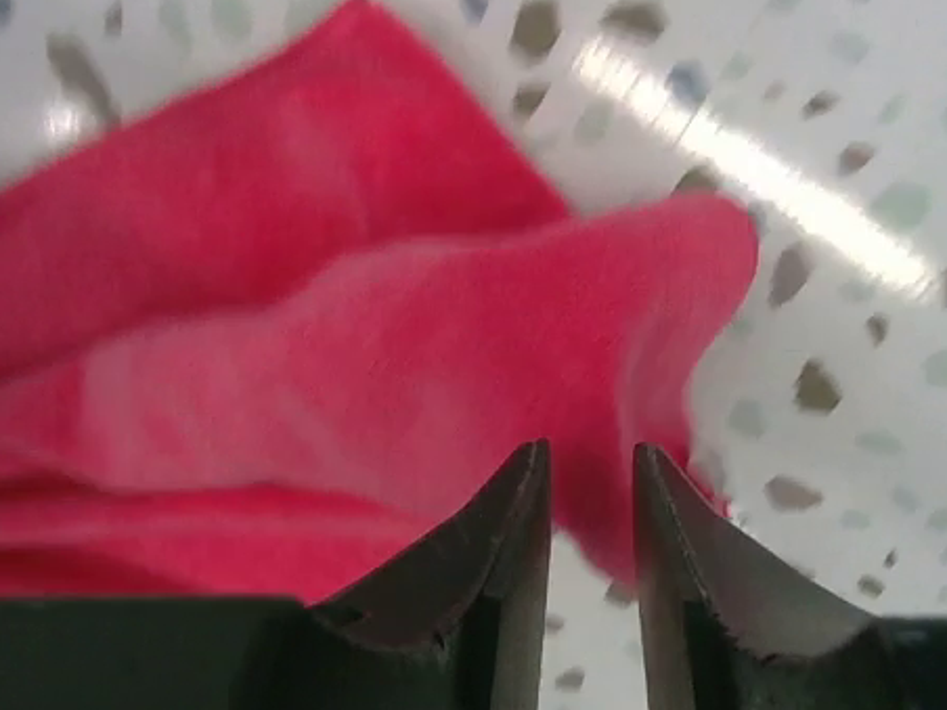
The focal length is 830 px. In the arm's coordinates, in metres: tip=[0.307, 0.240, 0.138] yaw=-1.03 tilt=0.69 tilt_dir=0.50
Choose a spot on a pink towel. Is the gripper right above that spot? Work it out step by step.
Pink towel: pixel (233, 348)
Going straight down, the gripper lands at: (583, 374)
Gap right in the image ≈ -0.102 m
Gap up in the image ≈ 0.004 m
Image right, in the arm's axes = (cos(yaw), sin(yaw)) = (cos(-1.03), sin(-1.03)) = (0.515, -0.857)
Image up, in the arm's axes = (-sin(yaw), cos(yaw)) = (0.857, 0.515)
Move = gap right × image right + gap up × image up = -0.102 × (0.515, -0.857) + 0.004 × (0.857, 0.515) = (-0.049, 0.089) m
Target = tip + move = (0.307, 0.240) + (-0.049, 0.089) = (0.258, 0.329) m
Distance to move = √((-0.049)² + 0.089²) = 0.102 m
Lined up (within 0.02 m)? 0.102 ≥ 0.02, so no
